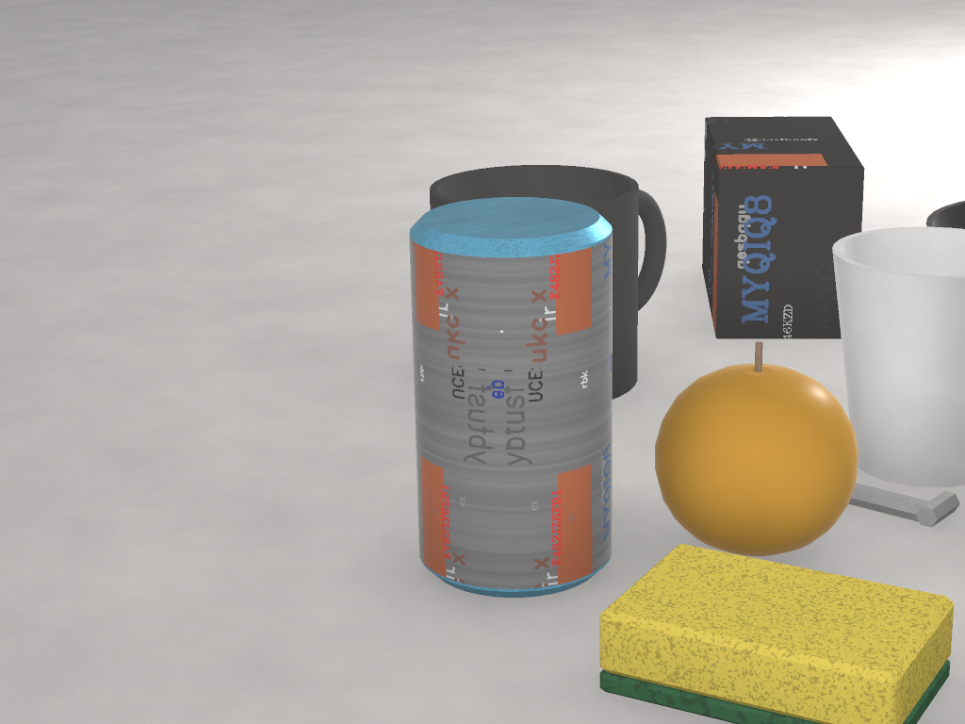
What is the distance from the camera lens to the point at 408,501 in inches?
27.16

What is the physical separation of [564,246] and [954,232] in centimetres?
22.0

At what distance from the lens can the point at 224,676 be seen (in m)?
0.560

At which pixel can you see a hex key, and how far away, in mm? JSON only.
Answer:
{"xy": [905, 504], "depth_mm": 663}

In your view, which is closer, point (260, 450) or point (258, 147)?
point (260, 450)

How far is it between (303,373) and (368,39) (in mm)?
1077

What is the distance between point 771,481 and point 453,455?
0.104m

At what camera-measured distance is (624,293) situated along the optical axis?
788 mm

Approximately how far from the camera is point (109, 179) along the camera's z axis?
1245mm

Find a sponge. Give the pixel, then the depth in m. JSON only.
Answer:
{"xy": [775, 643], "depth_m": 0.517}

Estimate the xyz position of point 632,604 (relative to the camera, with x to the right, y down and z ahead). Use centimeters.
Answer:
(4.4, 7.1, 54.2)

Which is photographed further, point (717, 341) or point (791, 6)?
point (791, 6)

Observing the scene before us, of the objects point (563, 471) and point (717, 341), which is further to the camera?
point (717, 341)

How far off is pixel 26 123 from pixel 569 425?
962mm

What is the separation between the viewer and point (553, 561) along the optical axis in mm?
603

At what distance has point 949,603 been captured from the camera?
0.541m

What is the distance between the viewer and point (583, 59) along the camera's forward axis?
5.596ft

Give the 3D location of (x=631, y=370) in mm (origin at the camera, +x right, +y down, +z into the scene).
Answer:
(65, 4, 807)

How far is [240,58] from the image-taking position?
1.752 m
